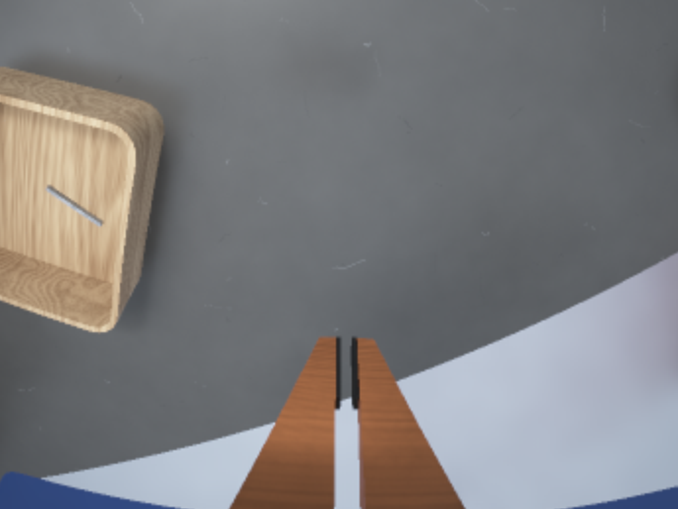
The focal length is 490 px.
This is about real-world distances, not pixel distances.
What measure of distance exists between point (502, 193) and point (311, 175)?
0.144 metres

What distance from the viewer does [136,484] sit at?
1584mm

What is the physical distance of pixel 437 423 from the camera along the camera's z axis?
1450mm

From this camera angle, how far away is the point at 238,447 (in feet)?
4.815

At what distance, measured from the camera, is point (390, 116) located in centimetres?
32.6

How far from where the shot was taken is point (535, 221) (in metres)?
0.372

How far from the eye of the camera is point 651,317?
1.306 meters

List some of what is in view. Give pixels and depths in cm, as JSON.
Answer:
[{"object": "bin", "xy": [14, 205], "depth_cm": 33.9}]

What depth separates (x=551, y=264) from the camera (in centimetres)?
39.3

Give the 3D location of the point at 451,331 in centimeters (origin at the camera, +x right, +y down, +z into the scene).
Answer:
(9.8, 6.8, 42.1)

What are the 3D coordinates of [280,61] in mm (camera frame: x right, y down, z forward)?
(-39, -125, 303)

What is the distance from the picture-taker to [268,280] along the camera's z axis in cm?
38.6
